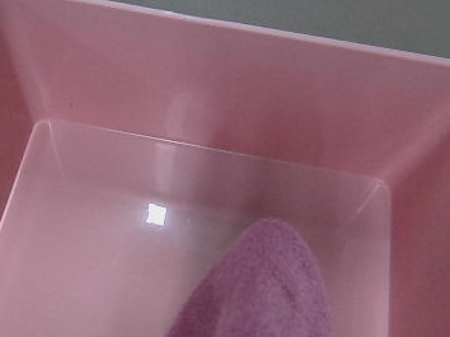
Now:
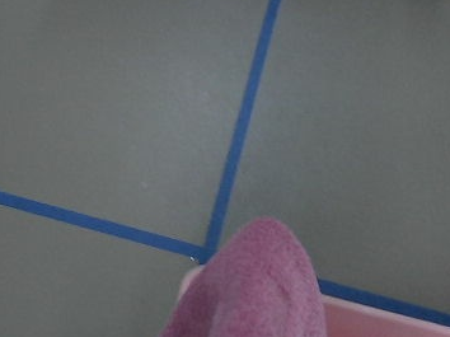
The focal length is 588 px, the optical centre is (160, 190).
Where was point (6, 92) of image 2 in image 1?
out of view
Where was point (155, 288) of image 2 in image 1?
out of view
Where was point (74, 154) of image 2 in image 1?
out of view
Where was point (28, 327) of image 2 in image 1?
out of view
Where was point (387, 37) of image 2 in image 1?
out of view
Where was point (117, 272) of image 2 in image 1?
out of view
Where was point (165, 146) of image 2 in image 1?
out of view
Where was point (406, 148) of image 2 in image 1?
out of view
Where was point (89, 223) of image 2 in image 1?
out of view
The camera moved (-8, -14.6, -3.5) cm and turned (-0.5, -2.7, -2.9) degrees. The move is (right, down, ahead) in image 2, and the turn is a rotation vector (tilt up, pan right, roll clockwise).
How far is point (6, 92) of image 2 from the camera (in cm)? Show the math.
Same point in image 1: out of view, so can't triangulate
Depth ≈ 48.5 cm
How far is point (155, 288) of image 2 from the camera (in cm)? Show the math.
Same point in image 1: out of view, so can't triangulate
Depth ≈ 41.4 cm
